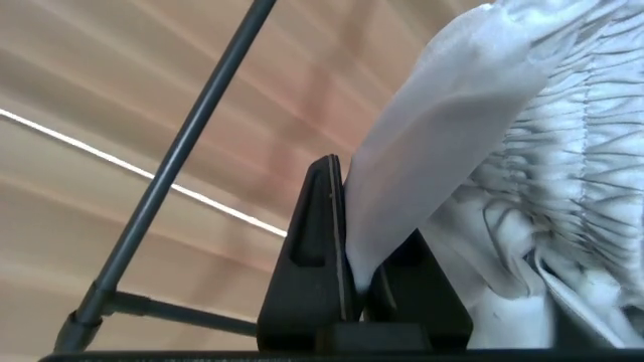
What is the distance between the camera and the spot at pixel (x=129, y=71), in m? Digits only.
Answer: 0.538
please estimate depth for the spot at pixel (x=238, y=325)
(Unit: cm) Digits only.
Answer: 43.2
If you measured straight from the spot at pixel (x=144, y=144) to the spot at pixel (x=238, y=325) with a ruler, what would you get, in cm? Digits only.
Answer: 35.3
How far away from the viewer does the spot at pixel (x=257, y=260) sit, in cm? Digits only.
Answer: 77.2
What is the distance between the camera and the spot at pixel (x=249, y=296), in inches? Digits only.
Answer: 30.1
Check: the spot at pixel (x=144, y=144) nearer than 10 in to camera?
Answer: nope
